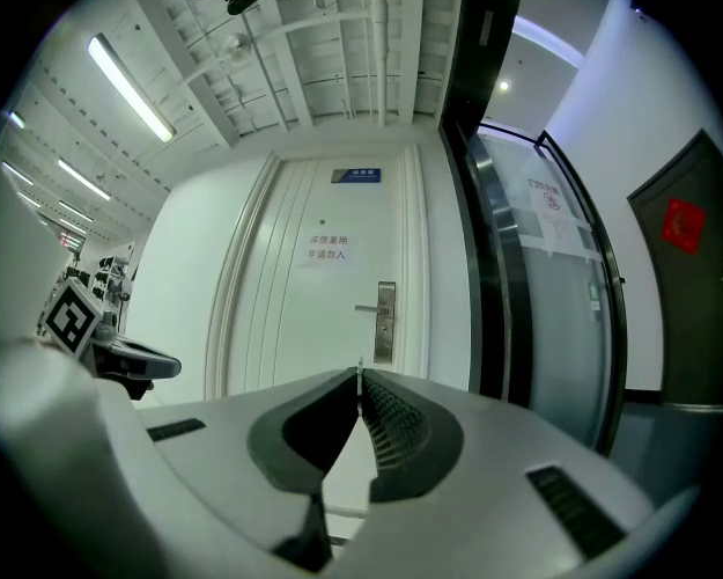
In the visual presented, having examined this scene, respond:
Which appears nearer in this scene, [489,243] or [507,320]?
[507,320]

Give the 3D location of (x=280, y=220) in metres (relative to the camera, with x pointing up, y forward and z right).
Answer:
(0.404, 0.931, -0.475)

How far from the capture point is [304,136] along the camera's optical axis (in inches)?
46.47

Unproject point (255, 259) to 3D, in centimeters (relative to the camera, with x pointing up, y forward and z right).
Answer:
(16.2, 86.5, -58.5)

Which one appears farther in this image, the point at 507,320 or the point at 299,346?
the point at 299,346

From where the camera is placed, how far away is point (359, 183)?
3.187 feet

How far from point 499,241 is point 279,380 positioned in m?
1.08

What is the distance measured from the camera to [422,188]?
0.88 meters

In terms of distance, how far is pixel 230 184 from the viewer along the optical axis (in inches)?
41.54

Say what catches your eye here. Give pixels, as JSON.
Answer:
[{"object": "thin metal key", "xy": [360, 367]}]

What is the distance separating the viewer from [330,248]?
849 millimetres

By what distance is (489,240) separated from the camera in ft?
2.08

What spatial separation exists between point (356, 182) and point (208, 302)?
1116 mm

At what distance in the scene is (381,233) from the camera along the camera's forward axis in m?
0.85

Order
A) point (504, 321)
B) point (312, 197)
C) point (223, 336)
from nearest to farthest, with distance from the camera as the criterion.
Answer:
point (504, 321) → point (223, 336) → point (312, 197)

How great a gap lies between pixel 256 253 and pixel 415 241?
848mm

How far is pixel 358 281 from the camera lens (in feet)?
2.59

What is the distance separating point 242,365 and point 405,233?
1.02m
